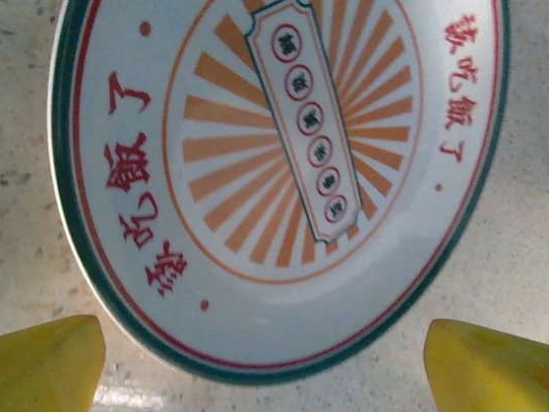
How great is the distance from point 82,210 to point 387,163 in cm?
11.8

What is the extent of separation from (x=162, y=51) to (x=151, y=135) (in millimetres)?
22

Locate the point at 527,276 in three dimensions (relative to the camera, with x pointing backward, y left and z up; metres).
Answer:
(-0.301, -0.187, -0.052)

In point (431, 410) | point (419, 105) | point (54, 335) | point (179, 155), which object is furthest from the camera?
point (431, 410)

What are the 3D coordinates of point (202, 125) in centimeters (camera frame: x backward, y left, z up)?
(-11.1, 2.0, 2.3)

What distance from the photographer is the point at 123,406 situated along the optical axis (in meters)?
0.130

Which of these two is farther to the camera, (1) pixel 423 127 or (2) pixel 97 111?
(1) pixel 423 127

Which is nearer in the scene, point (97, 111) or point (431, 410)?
point (97, 111)

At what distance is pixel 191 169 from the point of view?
0.113 m

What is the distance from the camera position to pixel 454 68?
0.539ft

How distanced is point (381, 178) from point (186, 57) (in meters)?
0.095

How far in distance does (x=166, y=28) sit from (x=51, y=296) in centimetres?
7.8

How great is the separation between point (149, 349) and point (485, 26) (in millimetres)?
170

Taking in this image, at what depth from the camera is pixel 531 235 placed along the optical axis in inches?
11.15

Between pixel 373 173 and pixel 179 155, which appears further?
pixel 373 173

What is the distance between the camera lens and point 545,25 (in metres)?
0.214

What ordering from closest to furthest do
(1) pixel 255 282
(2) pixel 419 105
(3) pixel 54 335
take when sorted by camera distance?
(3) pixel 54 335, (1) pixel 255 282, (2) pixel 419 105

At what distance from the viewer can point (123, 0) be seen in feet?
0.281

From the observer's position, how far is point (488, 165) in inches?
7.18

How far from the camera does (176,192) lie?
112 millimetres

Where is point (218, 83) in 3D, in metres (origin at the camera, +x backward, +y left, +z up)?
(-0.110, 0.016, 0.034)

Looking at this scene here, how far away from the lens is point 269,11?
11.2 cm

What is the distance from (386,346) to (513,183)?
0.127 m
